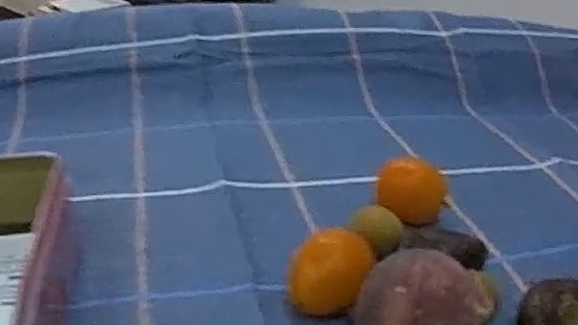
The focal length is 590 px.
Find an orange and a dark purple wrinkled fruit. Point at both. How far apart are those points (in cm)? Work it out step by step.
Orange: at (328, 268), depth ~ 23.8 cm
Dark purple wrinkled fruit: at (419, 312), depth ~ 19.2 cm
Gap in the image plane ~ 2.6 cm
Depth gap = 23.8 - 19.2 = 4.6 cm
Straight-line distance = sqrt(gap in the image plane**2 + depth gap**2) = sqrt(2.6**2 + 4.6**2) = 5.3 cm
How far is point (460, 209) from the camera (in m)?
0.317
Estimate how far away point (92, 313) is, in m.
0.249
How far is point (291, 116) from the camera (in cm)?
42.5
